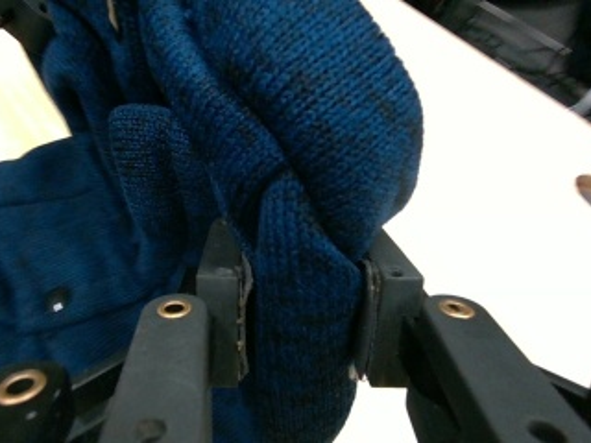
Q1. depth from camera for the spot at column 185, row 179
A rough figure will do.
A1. Estimated at 11 cm.

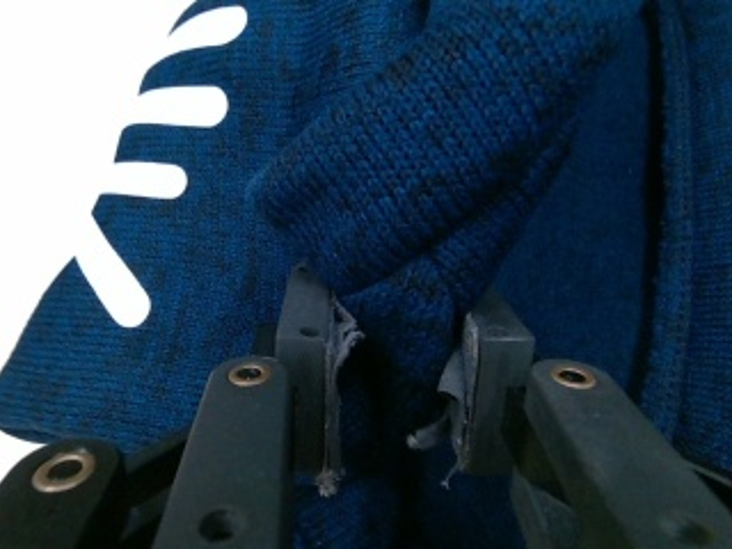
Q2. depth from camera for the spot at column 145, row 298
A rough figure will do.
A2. Estimated at 12 cm.

